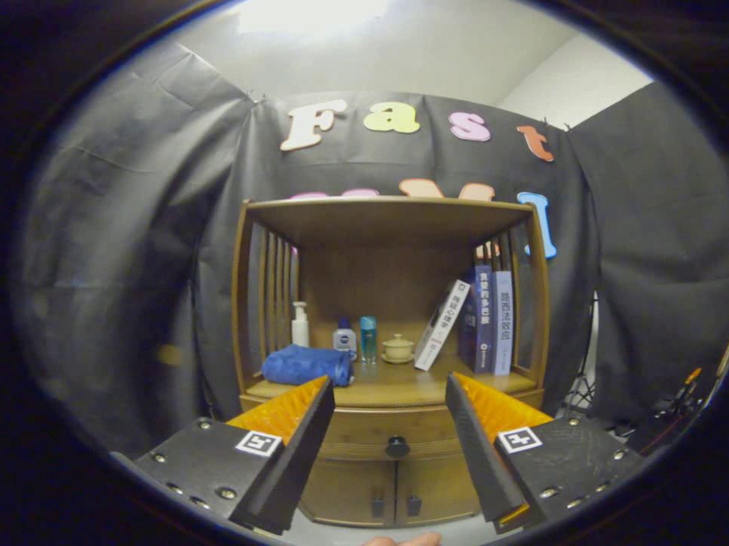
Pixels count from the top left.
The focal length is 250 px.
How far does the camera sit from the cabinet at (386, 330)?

about 70.7 centimeters

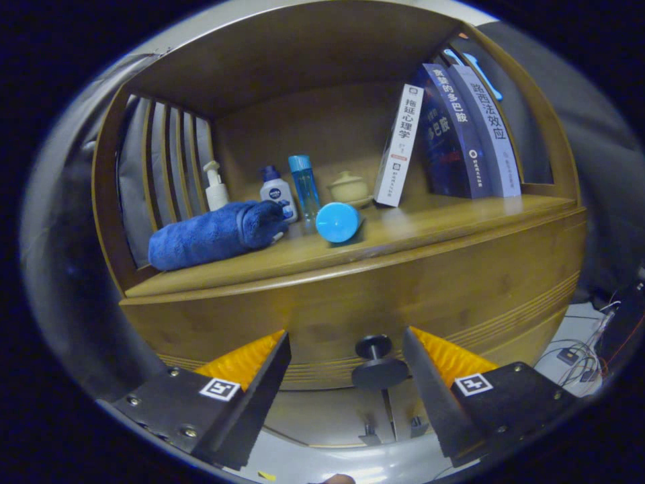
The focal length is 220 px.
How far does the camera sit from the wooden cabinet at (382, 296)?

about 13.5 centimeters

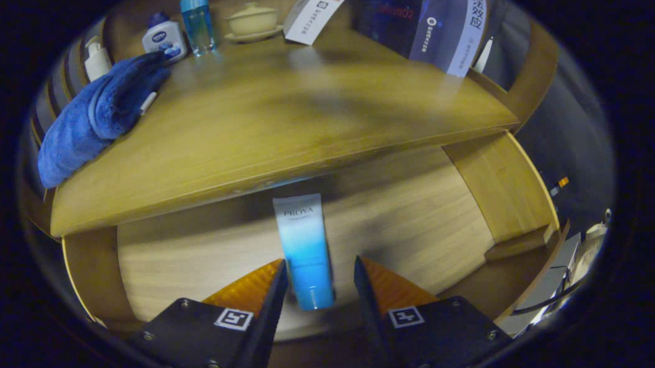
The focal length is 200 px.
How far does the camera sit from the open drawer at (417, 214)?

about 20.2 centimeters

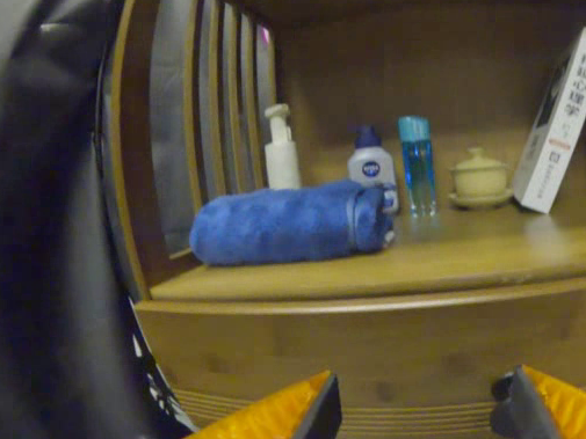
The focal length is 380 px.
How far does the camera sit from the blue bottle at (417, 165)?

about 45.9 centimeters

